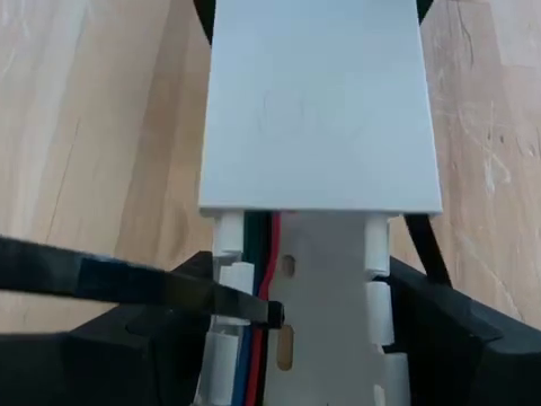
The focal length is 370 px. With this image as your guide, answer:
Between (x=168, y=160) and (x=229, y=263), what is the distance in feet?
0.23

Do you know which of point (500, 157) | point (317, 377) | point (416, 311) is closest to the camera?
point (416, 311)

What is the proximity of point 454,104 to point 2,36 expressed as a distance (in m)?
0.19

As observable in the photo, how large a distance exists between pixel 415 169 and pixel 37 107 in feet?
0.46

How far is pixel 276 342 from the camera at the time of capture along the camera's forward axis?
0.12m

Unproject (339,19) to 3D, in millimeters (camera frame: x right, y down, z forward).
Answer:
(17, -45, 91)

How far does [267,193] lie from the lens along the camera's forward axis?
7.8cm

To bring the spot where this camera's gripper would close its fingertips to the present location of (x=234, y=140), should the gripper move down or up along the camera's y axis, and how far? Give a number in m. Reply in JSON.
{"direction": "up", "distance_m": 0.034}

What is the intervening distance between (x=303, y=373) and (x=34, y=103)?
141 millimetres

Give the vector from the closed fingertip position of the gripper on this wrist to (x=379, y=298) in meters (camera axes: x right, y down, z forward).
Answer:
(0.018, 0.001, -0.027)

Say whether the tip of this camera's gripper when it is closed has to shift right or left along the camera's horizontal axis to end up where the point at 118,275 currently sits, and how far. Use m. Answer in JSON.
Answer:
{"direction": "left", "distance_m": 0.025}

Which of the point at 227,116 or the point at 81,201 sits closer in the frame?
the point at 227,116

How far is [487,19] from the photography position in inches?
6.79

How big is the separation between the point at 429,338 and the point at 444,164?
0.300 ft

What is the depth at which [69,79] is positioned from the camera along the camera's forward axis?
5.66 inches

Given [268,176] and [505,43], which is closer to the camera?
[268,176]

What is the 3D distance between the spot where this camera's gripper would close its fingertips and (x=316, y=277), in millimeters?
17

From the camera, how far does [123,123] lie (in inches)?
5.53

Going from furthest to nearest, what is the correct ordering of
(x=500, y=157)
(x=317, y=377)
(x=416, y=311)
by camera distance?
(x=500, y=157)
(x=317, y=377)
(x=416, y=311)

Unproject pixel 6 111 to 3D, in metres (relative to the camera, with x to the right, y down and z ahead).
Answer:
(-0.103, -0.036, 0.137)

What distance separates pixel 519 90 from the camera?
0.522 ft

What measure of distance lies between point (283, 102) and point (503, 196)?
0.11 metres

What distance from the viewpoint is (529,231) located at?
0.454ft

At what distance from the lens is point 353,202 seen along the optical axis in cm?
7.8

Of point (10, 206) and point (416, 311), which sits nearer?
point (416, 311)

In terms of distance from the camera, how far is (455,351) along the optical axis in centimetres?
6.5

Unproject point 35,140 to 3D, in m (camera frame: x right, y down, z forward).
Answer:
(-0.090, -0.024, 0.135)
